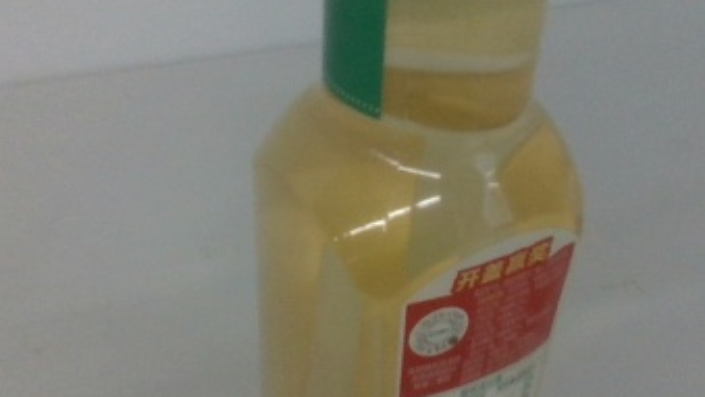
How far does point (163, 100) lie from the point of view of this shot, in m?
0.471 meters
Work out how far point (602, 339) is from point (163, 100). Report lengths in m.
0.245 meters
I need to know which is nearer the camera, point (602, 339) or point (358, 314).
Point (358, 314)
